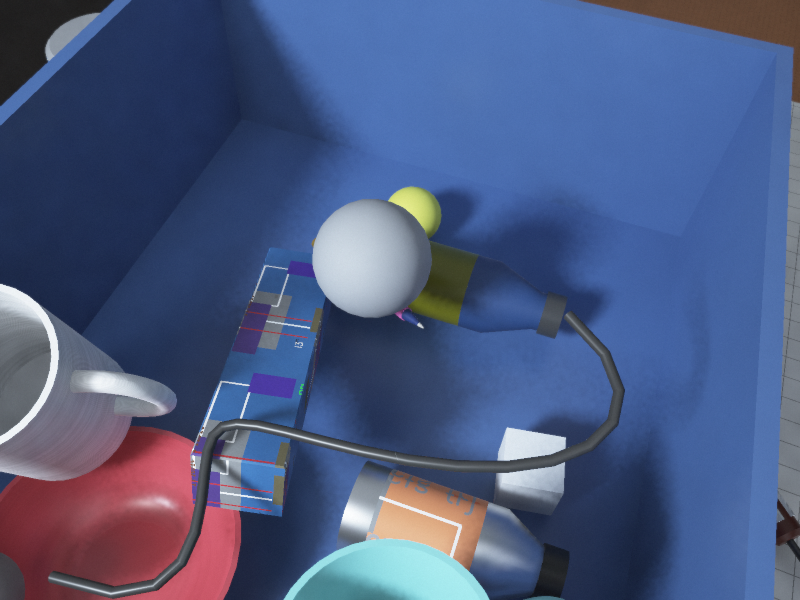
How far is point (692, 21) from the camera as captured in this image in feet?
6.85

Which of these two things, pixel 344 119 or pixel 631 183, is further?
pixel 344 119

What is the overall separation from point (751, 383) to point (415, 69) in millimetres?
336

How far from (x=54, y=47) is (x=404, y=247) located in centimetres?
31.7

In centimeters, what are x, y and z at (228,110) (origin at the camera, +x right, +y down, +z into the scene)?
(-14.4, -15.9, 60.6)

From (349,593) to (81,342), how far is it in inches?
6.85

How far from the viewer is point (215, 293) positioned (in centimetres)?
52.1

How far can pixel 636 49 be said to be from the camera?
1.520 feet

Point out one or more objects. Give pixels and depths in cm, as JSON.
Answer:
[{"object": "cube", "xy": [533, 483], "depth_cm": 40.7}, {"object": "mug", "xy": [63, 408], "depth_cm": 31.7}]

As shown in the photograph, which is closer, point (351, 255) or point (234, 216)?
point (351, 255)

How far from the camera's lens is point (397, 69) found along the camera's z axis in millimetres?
538

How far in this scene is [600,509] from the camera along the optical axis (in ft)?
1.43

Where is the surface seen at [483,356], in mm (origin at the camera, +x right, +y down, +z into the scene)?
(57, 39, 497)

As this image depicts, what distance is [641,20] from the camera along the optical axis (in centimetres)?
45.1

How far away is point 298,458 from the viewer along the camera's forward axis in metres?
0.45

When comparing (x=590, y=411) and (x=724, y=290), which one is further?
(x=590, y=411)

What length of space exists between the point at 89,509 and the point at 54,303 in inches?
5.19

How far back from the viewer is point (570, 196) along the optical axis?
0.58 meters
